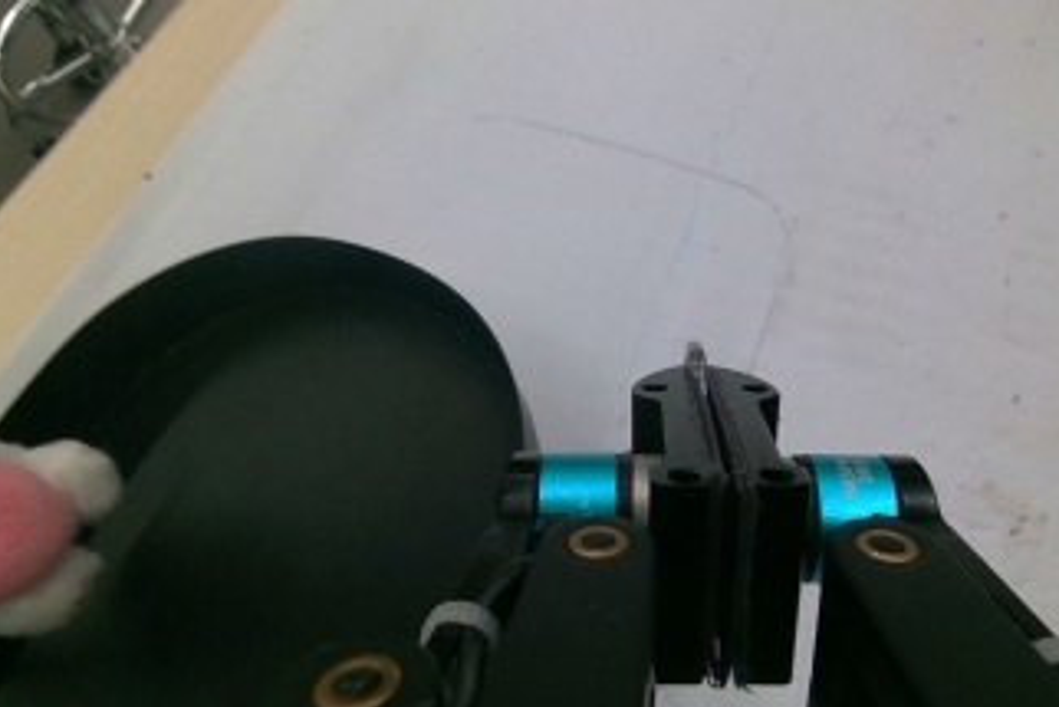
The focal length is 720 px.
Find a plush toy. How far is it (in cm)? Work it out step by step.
Pixel: (14, 498)
Edge pixels: (26, 448), (26, 633)
Apparent size = 633 - 448 = 185 px
Physical size ≈ 4.2 cm
Distance = focal length × physical size / apparent size = 720 × 4.2 / 185 = 16.3 cm
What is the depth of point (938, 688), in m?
0.05
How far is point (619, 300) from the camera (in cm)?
24.0
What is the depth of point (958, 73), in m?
0.27
